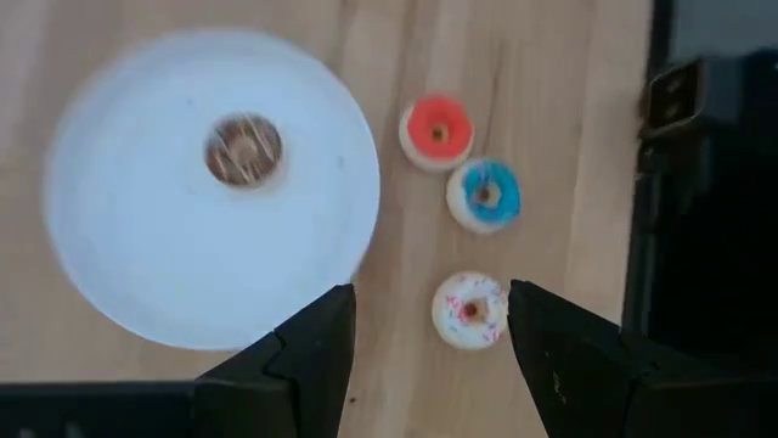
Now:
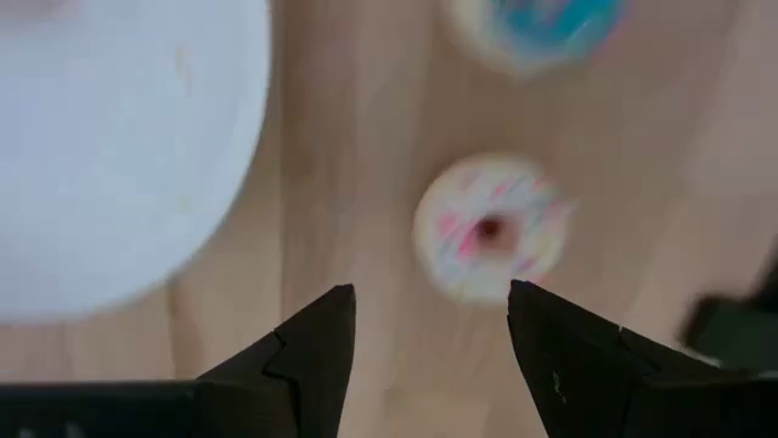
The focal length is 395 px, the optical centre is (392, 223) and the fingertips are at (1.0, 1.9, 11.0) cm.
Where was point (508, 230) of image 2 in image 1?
[481, 307]
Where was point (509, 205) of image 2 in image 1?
[481, 292]
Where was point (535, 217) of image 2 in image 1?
[493, 300]
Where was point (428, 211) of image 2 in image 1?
[440, 295]
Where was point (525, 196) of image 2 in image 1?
[488, 287]
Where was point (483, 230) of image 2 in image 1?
[467, 310]
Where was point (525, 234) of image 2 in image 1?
[490, 309]
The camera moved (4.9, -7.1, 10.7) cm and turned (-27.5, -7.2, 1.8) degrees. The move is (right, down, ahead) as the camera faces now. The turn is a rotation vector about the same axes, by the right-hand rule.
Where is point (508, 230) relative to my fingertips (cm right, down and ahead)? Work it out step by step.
In image 1: (481, 307)
Lens distortion: small
Without the rotation = (481, 307) rotated by (27.5, 7.2, -1.8) degrees = (538, 109)
Disparity in y = 109 − 230 = -121 px
Pixels from centre = 109 − 223 = -114 px
Depth = (focal length × move down − pixels from centre × move ahead) ÷ disparity = (395 × (-7.1) − (-114) × 10.7) ÷ (-121) = (-2804.5 − (-1219.8)) ÷ (-121) = -1584.7 ÷ (-121) = 13.1 cm
Right of the camera = (x − centre x) × depth ÷ focal length = (508 − 392) × 13.1 ÷ 395 = 3.8 cm
Down from the camera = (y − centre y) × depth ÷ focal length = (230 − 223) × 13.1 ÷ 395 = 0.2 cm
Offset = (right, down, depth) − fingertips = (3.8, 0.2, 13.1) − (1.0, 1.9, 11.0) = (2.8, -1.7, 2.1) cm
Would the fingertips close on that exact spot? no
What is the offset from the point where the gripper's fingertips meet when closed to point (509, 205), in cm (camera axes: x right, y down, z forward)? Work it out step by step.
In image 1: (481, 292)
Lens distortion: small
Without the rotation = (481, 292) rotated by (27.5, 7.2, -1.8) degrees = (539, 92)
Disparity in y = 92 − 205 = -113 px
Pixels from centre = 92 − 223 = -131 px
Depth = (focal length × move down − pixels from centre × move ahead) ÷ disparity = (395 × (-7.1) − (-131) × 10.7) ÷ (-113) = (-2804.5 − (-1401.7)) ÷ (-113) = -1402.8 ÷ (-113) = 12.4 cm
Right of the camera = (x − centre x) × depth ÷ focal length = (509 − 392) × 12.4 ÷ 395 = 3.7 cm
Down from the camera = (y − centre y) × depth ÷ focal length = (205 − 223) × 12.4 ÷ 395 = -0.6 cm
Offset = (right, down, depth) − fingertips = (3.7, -0.6, 12.4) − (1.0, 1.9, 11.0) = (2.7, -2.5, 1.4) cm
Would the fingertips close on that exact spot? no
